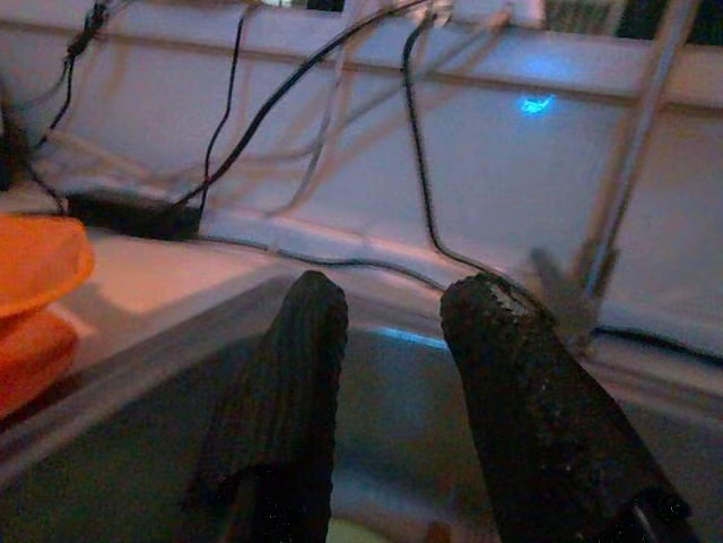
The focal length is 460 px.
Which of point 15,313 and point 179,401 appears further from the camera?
point 179,401

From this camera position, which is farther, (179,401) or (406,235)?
(406,235)

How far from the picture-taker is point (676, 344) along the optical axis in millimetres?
381

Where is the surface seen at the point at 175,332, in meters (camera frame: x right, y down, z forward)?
(-0.126, 0.043, 0.303)

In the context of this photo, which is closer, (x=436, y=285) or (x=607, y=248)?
(x=607, y=248)

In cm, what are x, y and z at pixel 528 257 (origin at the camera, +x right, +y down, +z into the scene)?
(14.7, -0.9, 40.3)

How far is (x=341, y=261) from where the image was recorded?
46.2 cm

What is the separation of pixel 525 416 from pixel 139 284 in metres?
0.365

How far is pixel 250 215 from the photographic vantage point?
19.48 inches

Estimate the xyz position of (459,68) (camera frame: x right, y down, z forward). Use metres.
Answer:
(0.080, -0.165, 0.374)

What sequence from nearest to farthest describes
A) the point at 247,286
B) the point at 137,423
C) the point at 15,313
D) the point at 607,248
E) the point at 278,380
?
the point at 278,380
the point at 15,313
the point at 137,423
the point at 607,248
the point at 247,286

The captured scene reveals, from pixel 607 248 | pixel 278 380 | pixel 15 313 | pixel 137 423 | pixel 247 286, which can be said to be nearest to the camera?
pixel 278 380

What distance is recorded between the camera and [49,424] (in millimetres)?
206

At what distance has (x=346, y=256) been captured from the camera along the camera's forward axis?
46.2cm

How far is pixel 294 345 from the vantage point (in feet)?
0.237

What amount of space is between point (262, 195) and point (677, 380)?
1.346ft

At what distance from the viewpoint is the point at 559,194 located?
1.255 feet

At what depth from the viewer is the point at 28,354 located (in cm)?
23.3

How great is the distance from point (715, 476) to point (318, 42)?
0.449m

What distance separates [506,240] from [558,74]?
140mm

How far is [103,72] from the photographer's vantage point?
1.684 ft

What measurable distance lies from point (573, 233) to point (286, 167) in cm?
28.2

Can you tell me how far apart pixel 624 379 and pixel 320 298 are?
32.0 centimetres
